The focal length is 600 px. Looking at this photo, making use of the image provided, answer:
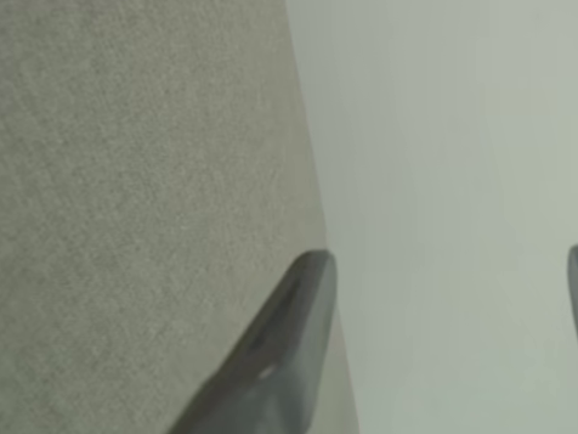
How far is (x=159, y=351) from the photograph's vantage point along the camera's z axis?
0.785 ft

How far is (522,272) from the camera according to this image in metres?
0.667

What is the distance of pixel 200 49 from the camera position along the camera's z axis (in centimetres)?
26.6

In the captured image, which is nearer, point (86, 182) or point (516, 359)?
point (86, 182)

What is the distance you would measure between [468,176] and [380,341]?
27.1cm

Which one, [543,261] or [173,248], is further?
[543,261]

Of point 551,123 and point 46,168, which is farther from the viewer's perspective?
point 551,123

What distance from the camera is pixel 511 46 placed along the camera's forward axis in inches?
21.04

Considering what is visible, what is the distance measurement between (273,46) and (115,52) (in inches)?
5.63

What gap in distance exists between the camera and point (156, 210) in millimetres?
236

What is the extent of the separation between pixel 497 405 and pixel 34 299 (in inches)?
29.30

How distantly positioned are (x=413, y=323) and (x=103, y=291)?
23.27 inches

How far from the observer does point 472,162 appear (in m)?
0.608

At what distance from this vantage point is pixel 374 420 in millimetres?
869

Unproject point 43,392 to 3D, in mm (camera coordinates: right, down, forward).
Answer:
(-66, 49, 191)

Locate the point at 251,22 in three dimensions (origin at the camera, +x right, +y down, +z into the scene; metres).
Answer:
(-0.017, -0.096, 0.314)

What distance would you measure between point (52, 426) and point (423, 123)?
0.479 metres

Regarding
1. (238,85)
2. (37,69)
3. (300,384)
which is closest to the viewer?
(300,384)

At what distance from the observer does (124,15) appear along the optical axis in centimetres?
22.0

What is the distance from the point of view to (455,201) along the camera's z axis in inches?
25.15

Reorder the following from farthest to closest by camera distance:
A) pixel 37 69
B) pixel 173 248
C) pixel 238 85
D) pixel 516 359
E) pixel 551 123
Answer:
pixel 516 359 > pixel 551 123 > pixel 238 85 > pixel 173 248 > pixel 37 69

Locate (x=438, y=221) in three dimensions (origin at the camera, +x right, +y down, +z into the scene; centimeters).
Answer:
(16.4, 0.5, 65.9)

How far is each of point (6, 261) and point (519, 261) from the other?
584 mm
